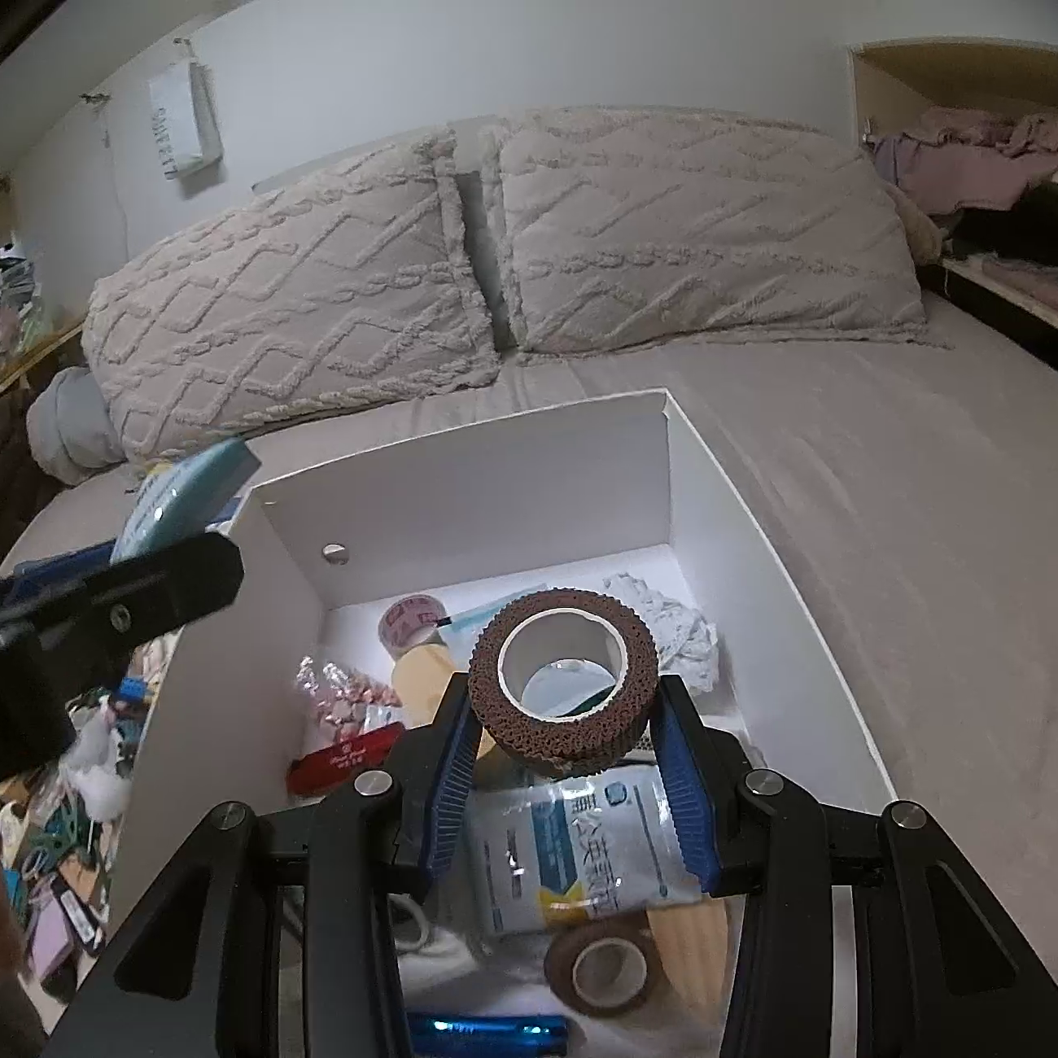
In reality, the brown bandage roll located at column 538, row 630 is 4 centimetres wide.
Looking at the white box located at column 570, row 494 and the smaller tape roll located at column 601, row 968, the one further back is the white box.
